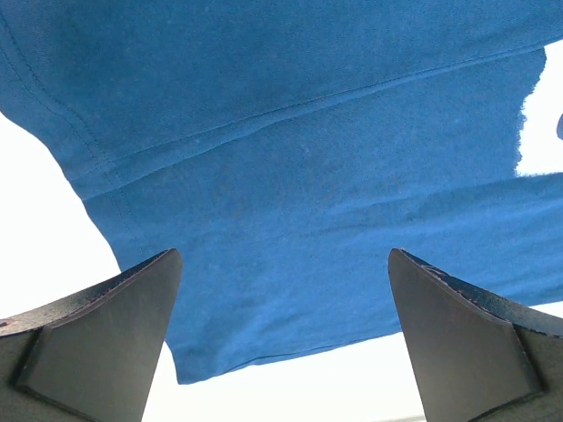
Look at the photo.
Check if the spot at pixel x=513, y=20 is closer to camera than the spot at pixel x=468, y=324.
No
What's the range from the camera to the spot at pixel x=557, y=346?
Approximately 2.2 inches
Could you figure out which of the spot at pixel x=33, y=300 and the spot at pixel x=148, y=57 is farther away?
The spot at pixel x=33, y=300
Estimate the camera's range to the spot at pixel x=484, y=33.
Approximately 6.8 inches
